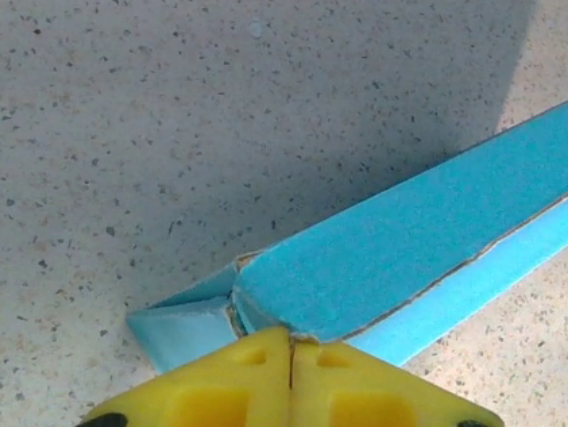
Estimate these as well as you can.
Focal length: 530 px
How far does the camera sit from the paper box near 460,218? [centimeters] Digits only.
11.9
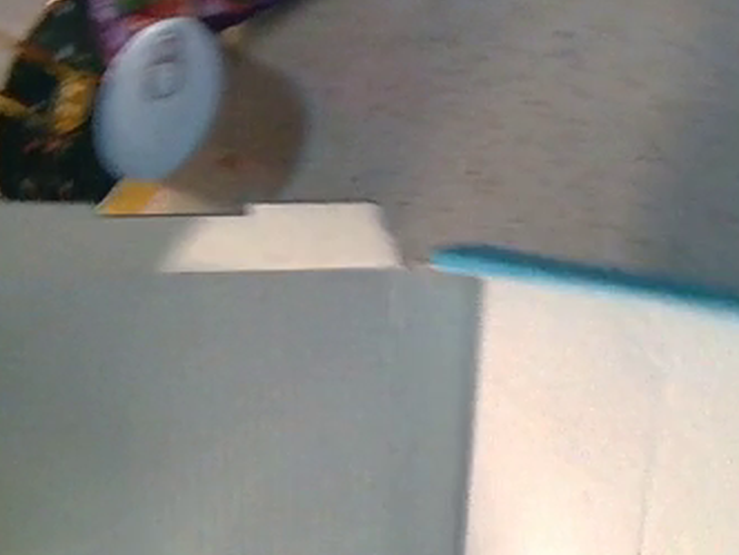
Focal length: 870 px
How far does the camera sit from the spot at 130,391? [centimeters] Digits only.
24.1
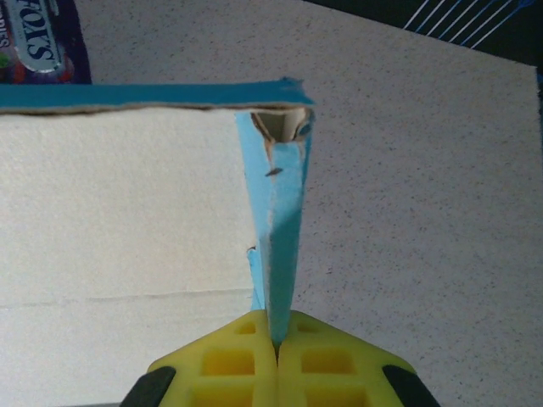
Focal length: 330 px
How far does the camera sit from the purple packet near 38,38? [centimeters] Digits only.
31.7
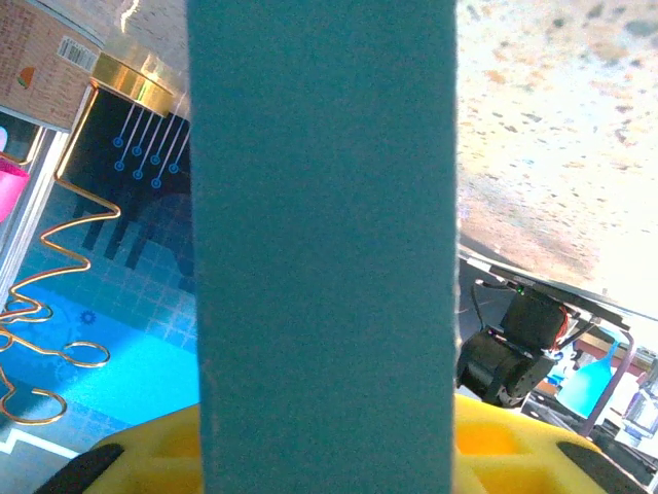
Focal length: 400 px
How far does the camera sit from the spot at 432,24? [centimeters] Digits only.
4.1
